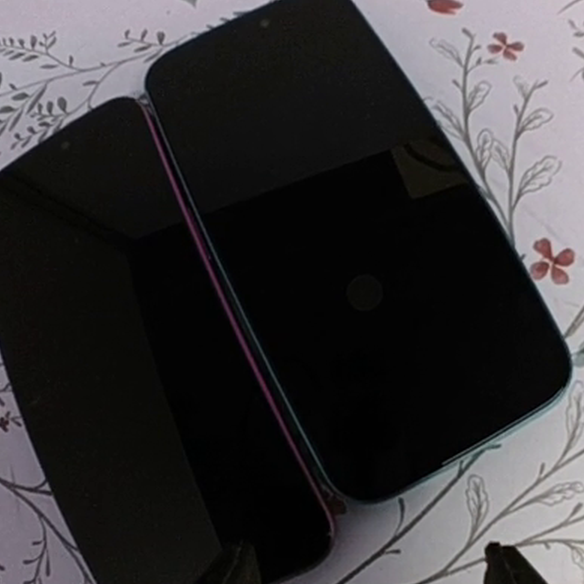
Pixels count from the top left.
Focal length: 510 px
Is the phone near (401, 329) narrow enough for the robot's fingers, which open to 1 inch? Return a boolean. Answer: false
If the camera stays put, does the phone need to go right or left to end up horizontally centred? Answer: left
